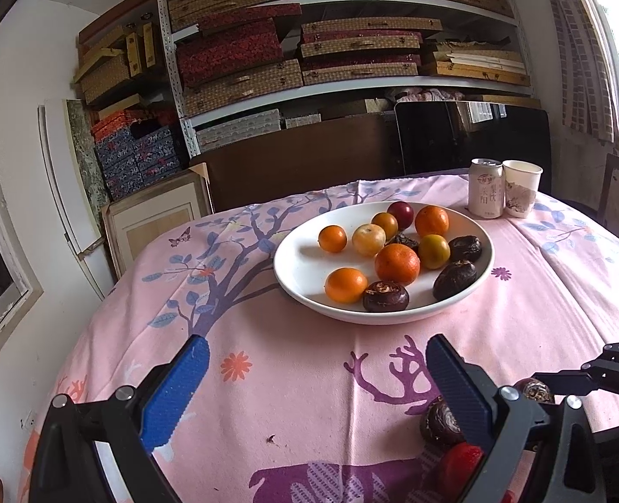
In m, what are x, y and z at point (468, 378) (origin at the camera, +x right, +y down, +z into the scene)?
(0.054, 0.043, 0.072)

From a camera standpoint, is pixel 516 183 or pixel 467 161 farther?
pixel 467 161

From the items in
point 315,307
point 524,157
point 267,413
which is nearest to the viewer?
point 267,413

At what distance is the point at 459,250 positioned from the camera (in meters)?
0.260

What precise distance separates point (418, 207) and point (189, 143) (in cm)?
110.2

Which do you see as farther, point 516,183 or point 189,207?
point 189,207

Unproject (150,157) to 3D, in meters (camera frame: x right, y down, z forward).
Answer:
(-0.818, -0.489, 1.138)

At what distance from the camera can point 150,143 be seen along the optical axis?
43.64 inches

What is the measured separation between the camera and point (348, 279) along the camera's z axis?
244mm

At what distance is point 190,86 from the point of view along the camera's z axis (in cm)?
91.6

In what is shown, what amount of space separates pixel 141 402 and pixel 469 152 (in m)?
1.351

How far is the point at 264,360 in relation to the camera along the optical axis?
222 millimetres

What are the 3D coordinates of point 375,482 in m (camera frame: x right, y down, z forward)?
(0.040, 0.141, 0.114)

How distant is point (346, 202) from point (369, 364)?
35.1cm

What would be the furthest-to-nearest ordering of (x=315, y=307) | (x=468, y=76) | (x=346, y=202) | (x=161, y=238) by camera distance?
(x=468, y=76)
(x=161, y=238)
(x=346, y=202)
(x=315, y=307)

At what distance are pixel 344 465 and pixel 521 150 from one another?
1529 millimetres

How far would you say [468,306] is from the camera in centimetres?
22.4

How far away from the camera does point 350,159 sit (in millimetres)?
1111

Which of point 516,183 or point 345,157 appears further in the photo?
point 345,157

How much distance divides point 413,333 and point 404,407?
2.89 inches

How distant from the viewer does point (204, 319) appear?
11.34 inches

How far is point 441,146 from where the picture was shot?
1011 millimetres

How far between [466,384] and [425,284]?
0.659ft
